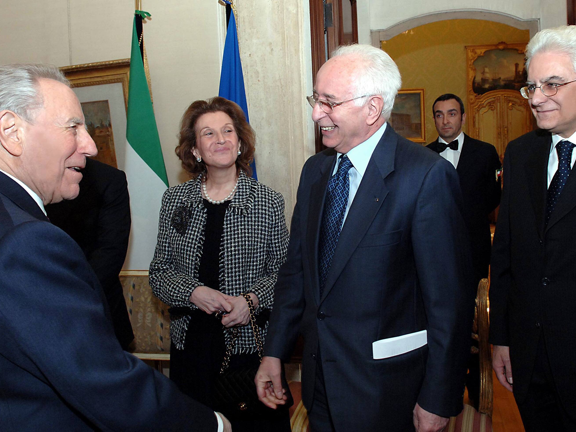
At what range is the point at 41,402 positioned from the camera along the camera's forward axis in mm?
1140

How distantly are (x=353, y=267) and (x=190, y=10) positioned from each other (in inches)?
114

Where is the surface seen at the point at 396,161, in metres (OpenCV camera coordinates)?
(0.39, -0.19, 1.81)

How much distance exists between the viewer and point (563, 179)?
1909 mm

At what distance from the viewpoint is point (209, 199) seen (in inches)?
107

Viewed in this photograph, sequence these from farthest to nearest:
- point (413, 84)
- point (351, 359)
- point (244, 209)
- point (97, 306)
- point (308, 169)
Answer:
point (413, 84) > point (244, 209) > point (308, 169) > point (351, 359) > point (97, 306)

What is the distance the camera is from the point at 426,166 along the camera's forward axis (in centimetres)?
173

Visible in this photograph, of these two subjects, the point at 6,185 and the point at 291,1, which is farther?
the point at 291,1

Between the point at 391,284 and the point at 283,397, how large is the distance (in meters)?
0.69

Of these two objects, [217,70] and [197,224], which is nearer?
[197,224]

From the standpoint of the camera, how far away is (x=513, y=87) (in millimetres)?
12007

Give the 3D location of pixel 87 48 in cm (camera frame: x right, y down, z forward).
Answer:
(-165, -138, 413)

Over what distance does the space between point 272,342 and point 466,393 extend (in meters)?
1.90

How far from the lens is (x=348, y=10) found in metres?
4.04

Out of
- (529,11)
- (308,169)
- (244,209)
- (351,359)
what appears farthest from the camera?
(529,11)

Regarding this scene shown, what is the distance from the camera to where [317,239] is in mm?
1886

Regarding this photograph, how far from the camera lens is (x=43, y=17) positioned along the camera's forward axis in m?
4.22

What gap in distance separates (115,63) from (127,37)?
0.25 m

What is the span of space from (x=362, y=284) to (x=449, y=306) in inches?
11.6

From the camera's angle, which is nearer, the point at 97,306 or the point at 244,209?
the point at 97,306

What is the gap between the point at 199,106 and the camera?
112 inches

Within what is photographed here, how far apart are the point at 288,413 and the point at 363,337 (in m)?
0.99

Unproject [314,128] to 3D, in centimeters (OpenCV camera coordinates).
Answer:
(19, -63, 366)
